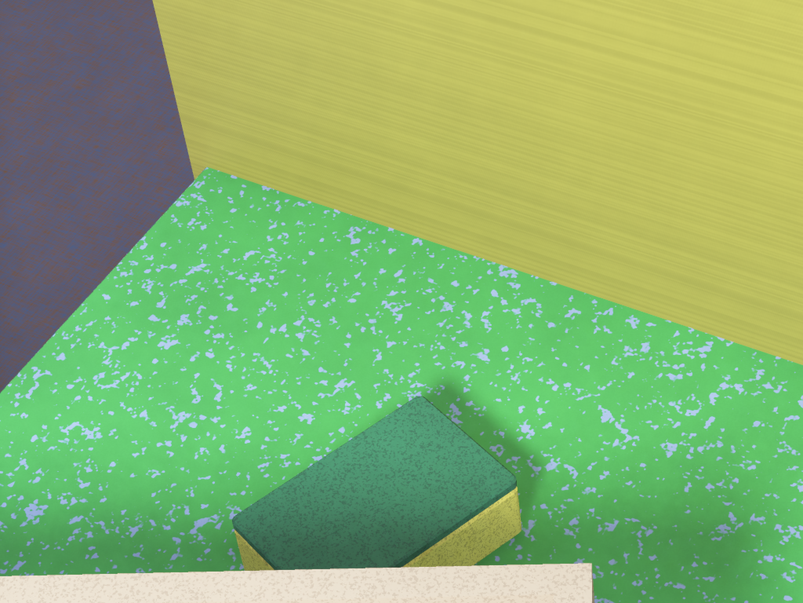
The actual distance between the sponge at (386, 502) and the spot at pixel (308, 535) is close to 0.040 m.
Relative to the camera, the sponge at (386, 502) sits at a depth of 1.008 m.
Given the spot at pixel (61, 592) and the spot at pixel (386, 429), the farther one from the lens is the spot at pixel (386, 429).
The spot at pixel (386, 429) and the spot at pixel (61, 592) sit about 0.255 m from each other.
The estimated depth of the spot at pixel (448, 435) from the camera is 1.033 m.
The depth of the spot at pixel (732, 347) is 1.107 m.
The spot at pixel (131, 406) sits 1.123 m from the camera.
